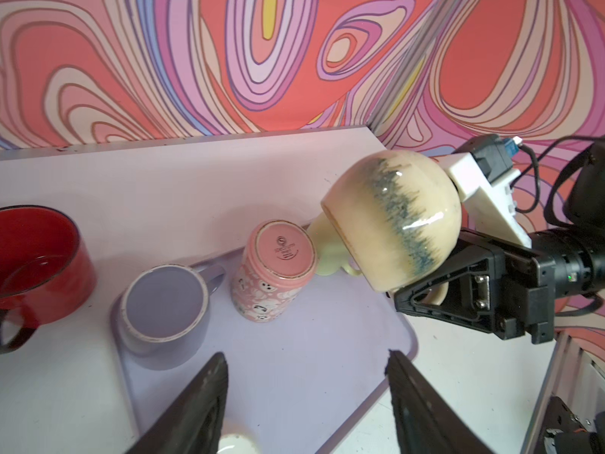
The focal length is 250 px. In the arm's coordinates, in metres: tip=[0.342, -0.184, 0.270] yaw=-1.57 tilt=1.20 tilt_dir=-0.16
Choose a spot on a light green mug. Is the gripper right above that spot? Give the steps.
Light green mug: pixel (334, 256)
Where the gripper would land: (217, 427)
Offset right in the picture: about 0.126 m
Offset up in the picture: about 0.196 m
Picture right, in the arm's axes = (cos(yaw), sin(yaw)) = (cos(-1.57), sin(-1.57)) = (0.001, -1.000)
Picture up, in the arm's axes = (-sin(yaw), cos(yaw)) = (1.000, 0.001)
Move = offset right * picture right + offset up * picture up = 0.126 * (0.001, -1.000) + 0.196 * (1.000, 0.001) = (0.196, -0.126) m
Target = tip + move = (0.342, -0.184) + (0.196, -0.126) = (0.538, -0.310) m
Length of the move = sqrt(0.196^2 + (-0.126)^2) = 0.233 m
Lined up (within 0.02 m)? 0.233 >= 0.02, so no
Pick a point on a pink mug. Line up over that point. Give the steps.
Pink mug: pixel (276, 270)
Where the gripper would land: (217, 427)
Offset right in the picture: about 0.022 m
Offset up in the picture: about 0.120 m
Picture right, in the arm's axes = (cos(yaw), sin(yaw)) = (cos(-1.57), sin(-1.57)) = (0.001, -1.000)
Picture up, in the arm's axes = (-sin(yaw), cos(yaw)) = (1.000, 0.001)
Move = offset right * picture right + offset up * picture up = 0.022 * (0.001, -1.000) + 0.120 * (1.000, 0.001) = (0.120, -0.022) m
Target = tip + move = (0.342, -0.184) + (0.120, -0.022) = (0.462, -0.206) m
Length of the move = sqrt(0.120^2 + (-0.022)^2) = 0.122 m
Already lined up (within 0.02 m)? 0.122 >= 0.02, so no
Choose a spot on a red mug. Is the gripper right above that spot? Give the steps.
Red mug: pixel (16, 262)
Where the gripper would land: (217, 427)
Offset right in the picture: about -0.241 m
Offset up in the picture: about 0.129 m
Picture right, in the arm's axes = (cos(yaw), sin(yaw)) = (cos(-1.57), sin(-1.57)) = (0.001, -1.000)
Picture up, in the arm's axes = (-sin(yaw), cos(yaw)) = (1.000, 0.001)
Move = offset right * picture right + offset up * picture up = -0.241 * (0.001, -1.000) + 0.129 * (1.000, 0.001) = (0.129, 0.241) m
Target = tip + move = (0.342, -0.184) + (0.129, 0.241) = (0.471, 0.057) m
Length of the move = sqrt(0.129^2 + 0.241^2) = 0.273 m
Lined up (within 0.02 m)? 0.273 >= 0.02, so no
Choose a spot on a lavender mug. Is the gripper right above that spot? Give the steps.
Lavender mug: pixel (163, 320)
Where the gripper would land: (217, 427)
Offset right in the picture: about -0.074 m
Offset up in the picture: about 0.068 m
Picture right, in the arm's axes = (cos(yaw), sin(yaw)) = (cos(-1.57), sin(-1.57)) = (0.001, -1.000)
Picture up, in the arm's axes = (-sin(yaw), cos(yaw)) = (1.000, 0.001)
Move = offset right * picture right + offset up * picture up = -0.074 * (0.001, -1.000) + 0.068 * (1.000, 0.001) = (0.068, 0.074) m
Target = tip + move = (0.342, -0.184) + (0.068, 0.074) = (0.410, -0.110) m
Length of the move = sqrt(0.068^2 + 0.074^2) = 0.100 m
Lined up (within 0.02 m)? 0.100 >= 0.02, so no
